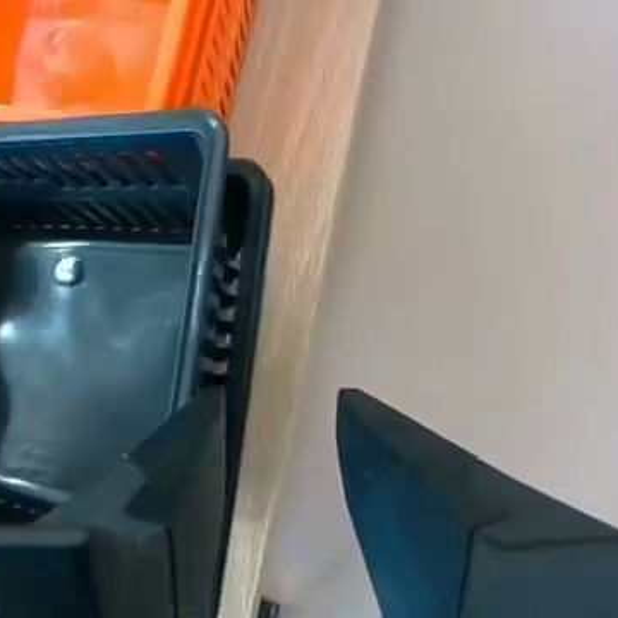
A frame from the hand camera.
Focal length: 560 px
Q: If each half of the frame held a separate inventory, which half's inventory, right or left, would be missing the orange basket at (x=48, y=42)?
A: Right.
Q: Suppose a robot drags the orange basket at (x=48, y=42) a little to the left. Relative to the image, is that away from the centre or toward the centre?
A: Away from the centre.
